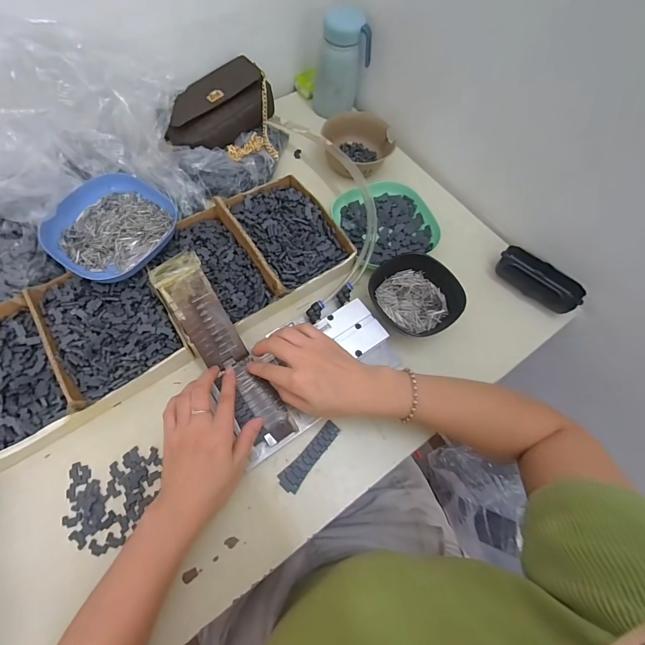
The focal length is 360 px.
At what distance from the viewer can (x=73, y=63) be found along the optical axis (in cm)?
37.3

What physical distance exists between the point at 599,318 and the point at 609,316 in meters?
0.024

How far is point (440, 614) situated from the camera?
276mm

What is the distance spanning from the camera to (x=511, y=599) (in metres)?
0.262

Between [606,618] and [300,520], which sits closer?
[606,618]

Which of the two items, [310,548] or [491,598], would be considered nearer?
[491,598]

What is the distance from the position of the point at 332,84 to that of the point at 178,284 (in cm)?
44.1

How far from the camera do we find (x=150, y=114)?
43.7 cm

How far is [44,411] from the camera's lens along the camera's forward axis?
1.182ft

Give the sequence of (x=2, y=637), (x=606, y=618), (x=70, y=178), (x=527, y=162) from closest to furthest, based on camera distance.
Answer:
(x=606, y=618) < (x=2, y=637) < (x=70, y=178) < (x=527, y=162)

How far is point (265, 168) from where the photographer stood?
51.7 centimetres

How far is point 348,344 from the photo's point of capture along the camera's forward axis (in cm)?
42.4

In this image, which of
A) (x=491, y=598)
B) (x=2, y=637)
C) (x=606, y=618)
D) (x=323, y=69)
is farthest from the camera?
(x=323, y=69)

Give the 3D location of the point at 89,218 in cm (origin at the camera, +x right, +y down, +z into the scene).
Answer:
(-29.4, -13.1, 41.6)

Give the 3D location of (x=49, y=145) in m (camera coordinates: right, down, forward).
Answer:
(-0.338, -0.219, 0.399)

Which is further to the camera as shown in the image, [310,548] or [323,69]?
[323,69]

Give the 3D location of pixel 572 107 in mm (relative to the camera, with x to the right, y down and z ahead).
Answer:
(255, -223, 380)

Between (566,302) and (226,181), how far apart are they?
0.490 meters

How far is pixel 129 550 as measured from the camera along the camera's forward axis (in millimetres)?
293

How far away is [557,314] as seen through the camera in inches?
20.21

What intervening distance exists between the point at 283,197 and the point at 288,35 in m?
0.307

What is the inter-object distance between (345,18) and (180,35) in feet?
0.796

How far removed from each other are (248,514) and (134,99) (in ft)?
1.688
